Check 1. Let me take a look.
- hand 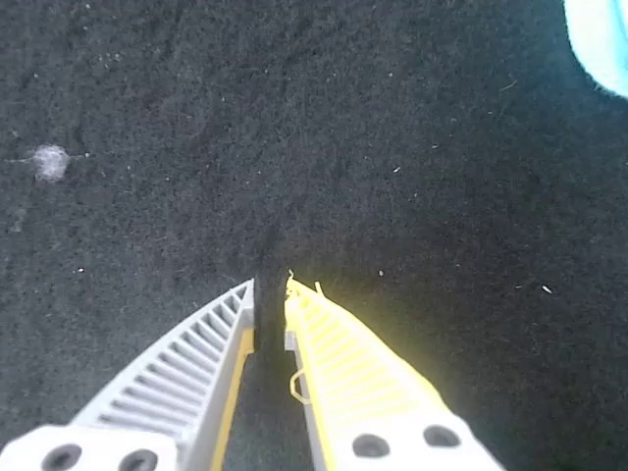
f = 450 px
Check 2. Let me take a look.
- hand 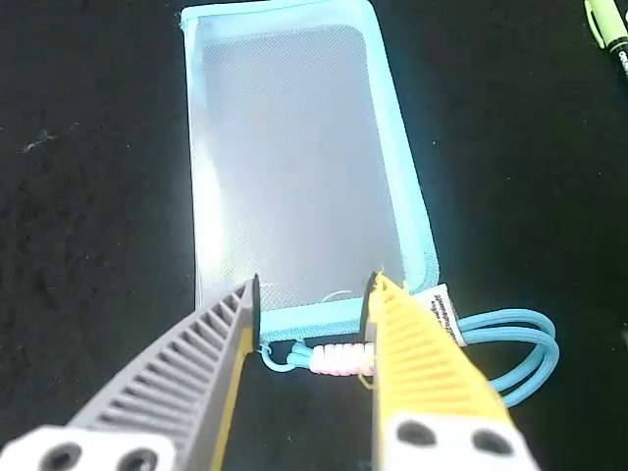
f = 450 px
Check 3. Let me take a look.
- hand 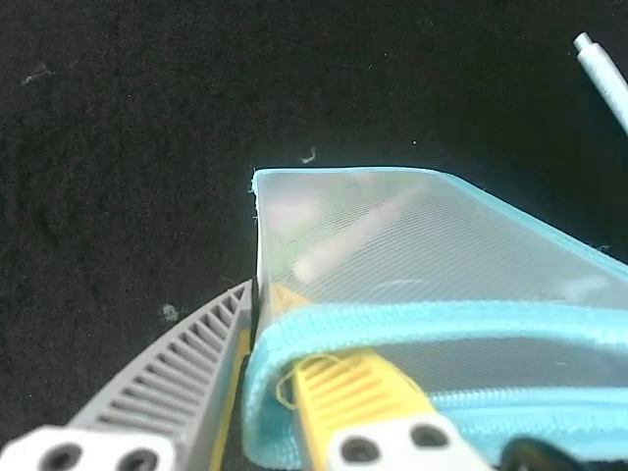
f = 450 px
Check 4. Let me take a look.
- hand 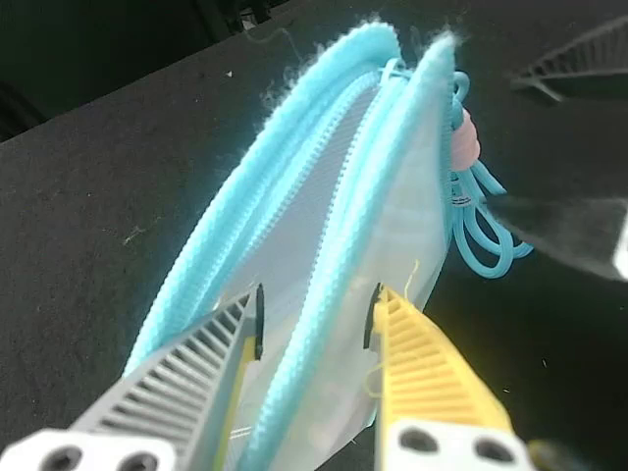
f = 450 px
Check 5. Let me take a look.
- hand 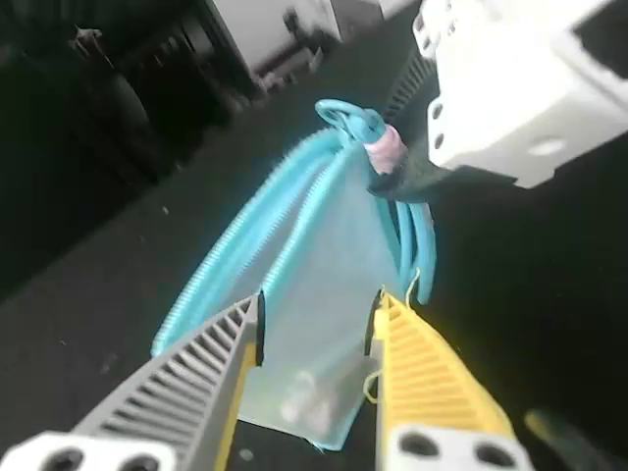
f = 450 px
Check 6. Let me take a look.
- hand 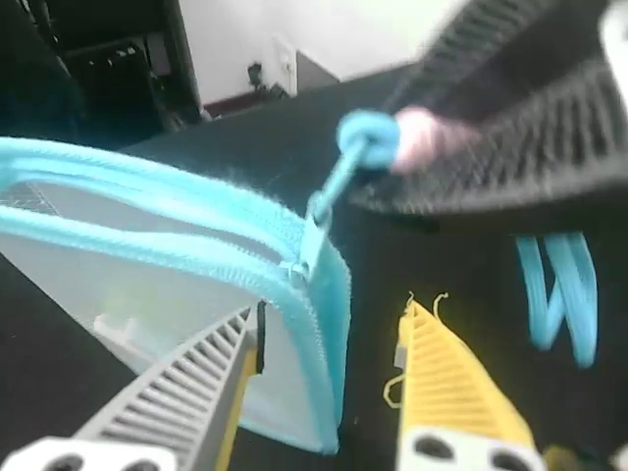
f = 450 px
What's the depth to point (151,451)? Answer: About 7.2 centimeters
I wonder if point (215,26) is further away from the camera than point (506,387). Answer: Yes
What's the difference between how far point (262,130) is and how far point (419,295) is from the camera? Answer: About 19.4 centimeters
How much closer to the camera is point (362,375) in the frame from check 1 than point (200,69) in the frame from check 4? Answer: 35.9 centimeters
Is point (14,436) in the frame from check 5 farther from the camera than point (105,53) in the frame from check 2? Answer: Yes
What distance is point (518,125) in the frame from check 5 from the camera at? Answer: About 12.5 centimeters
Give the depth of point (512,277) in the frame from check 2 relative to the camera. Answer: About 24.0 centimeters
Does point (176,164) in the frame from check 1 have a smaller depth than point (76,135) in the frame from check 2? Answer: Yes
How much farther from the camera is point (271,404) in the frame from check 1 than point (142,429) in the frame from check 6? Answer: 5.5 centimeters
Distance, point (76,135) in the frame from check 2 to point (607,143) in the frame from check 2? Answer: About 32.9 centimeters
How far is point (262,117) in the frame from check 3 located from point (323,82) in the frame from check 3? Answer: About 4.6 centimeters
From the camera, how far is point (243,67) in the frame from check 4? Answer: About 43.4 centimeters
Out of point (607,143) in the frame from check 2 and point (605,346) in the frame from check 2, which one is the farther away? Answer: Point (607,143) in the frame from check 2
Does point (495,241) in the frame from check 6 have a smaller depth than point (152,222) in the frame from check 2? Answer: No
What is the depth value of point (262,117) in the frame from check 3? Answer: About 29.0 centimeters
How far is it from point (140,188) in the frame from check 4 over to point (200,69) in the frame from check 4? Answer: About 14.0 centimeters
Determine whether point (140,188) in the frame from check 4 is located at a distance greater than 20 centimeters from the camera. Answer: Yes
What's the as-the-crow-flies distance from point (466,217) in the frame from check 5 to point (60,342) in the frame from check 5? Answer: About 46.9 centimeters
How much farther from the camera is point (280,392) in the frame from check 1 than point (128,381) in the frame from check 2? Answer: 4.4 centimeters
